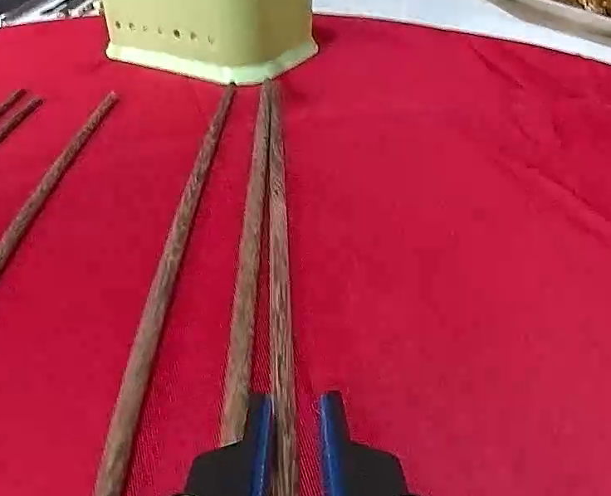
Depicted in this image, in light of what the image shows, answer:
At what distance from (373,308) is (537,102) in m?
0.197

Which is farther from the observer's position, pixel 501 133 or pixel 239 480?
pixel 501 133

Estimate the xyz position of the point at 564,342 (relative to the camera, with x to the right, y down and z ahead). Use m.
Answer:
(0.087, 0.030, 0.153)

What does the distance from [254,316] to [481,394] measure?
7.5cm

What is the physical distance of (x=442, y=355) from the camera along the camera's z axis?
15.1 cm

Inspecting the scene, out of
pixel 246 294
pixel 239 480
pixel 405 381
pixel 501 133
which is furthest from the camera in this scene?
pixel 501 133

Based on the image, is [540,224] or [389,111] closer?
[540,224]

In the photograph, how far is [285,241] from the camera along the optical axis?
183mm

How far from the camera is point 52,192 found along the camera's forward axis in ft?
0.693

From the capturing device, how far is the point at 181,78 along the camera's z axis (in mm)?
291

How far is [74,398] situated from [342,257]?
0.102 meters

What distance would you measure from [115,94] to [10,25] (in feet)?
0.888

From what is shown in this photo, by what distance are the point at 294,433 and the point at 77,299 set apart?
90 millimetres

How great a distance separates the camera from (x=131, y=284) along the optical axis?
17.1 cm

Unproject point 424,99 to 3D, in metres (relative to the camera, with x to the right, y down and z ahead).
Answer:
(0.066, -0.083, 0.272)

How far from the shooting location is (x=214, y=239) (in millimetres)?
187

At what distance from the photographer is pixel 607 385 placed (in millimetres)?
140

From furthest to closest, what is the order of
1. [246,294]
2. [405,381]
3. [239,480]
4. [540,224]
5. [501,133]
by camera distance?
1. [501,133]
2. [540,224]
3. [246,294]
4. [405,381]
5. [239,480]

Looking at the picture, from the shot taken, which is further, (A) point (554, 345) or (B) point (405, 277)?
(B) point (405, 277)

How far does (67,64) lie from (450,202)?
0.280 meters

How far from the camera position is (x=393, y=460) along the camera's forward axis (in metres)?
0.089

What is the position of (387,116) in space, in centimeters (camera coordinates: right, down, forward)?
(4.2, -6.8, 25.5)

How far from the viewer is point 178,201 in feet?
0.672
